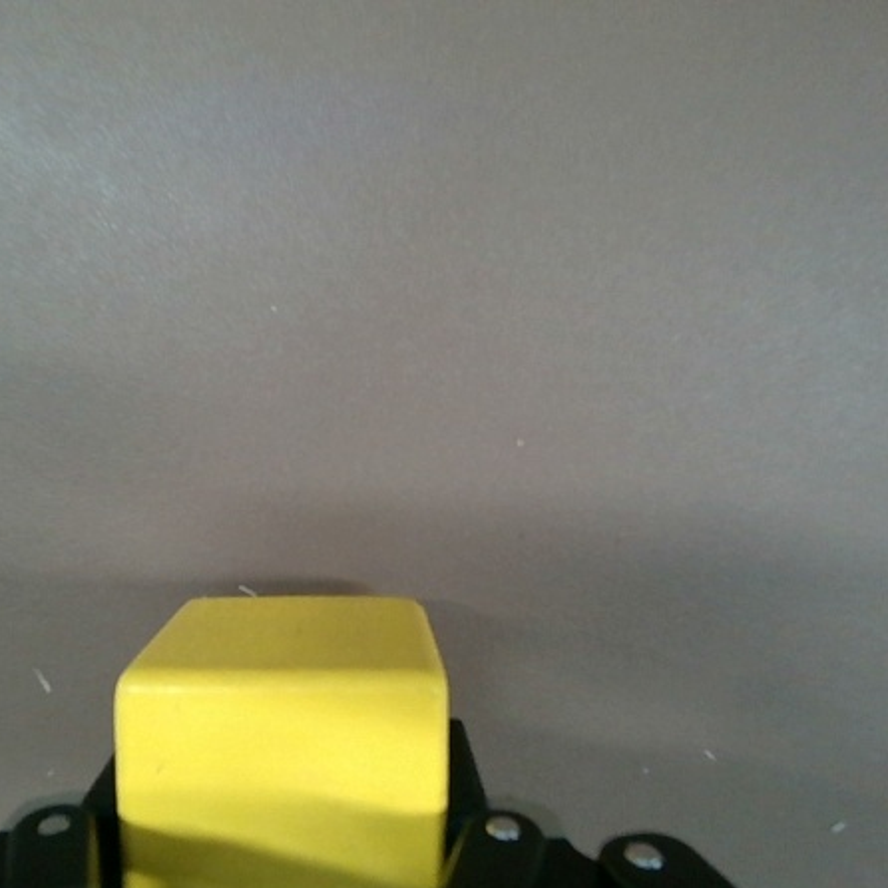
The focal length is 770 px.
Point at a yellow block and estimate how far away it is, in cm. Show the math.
Pixel: (281, 721)
Edge pixels: (118, 776), (446, 776)
Span in the image = 446 − 118 = 328 px
True span ≈ 4.8 cm
Depth = focal length × true span ÷ span in the image = 770 × 4.8 ÷ 328 = 11.3 cm
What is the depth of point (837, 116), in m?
0.161
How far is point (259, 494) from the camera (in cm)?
17.4
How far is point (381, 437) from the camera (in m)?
0.172
